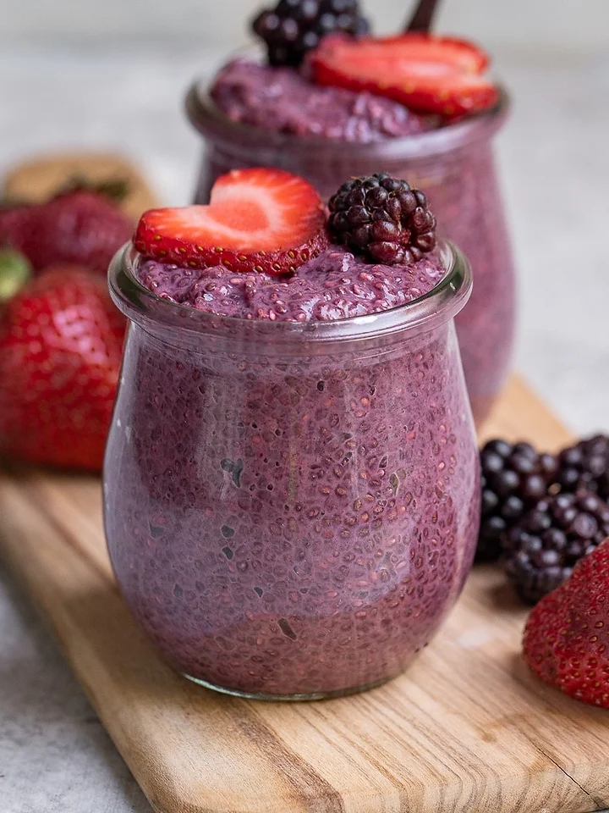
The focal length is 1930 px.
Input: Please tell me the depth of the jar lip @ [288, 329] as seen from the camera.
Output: About 13 inches.
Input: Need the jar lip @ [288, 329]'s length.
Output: About 2 inches.
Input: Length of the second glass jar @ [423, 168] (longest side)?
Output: About 3 inches.
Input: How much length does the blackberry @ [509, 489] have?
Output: About 1 inch.
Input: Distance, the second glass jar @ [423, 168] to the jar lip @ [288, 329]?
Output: About 4 inches.
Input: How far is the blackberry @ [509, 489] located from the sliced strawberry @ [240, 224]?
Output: About 4 inches.
